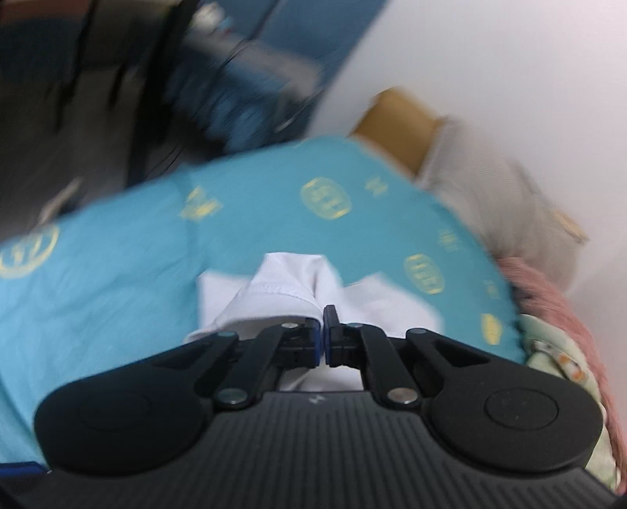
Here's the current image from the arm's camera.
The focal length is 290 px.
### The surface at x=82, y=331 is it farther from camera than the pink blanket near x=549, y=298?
No.

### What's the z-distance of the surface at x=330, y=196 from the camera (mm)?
Its depth is about 446 mm.

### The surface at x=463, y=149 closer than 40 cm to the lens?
No.

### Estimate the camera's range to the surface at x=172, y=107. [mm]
Roughly 766 mm.

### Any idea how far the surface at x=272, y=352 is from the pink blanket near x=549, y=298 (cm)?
Best guess: 75.2 cm.

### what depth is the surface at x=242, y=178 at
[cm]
It's roughly 36.3 cm from the lens.

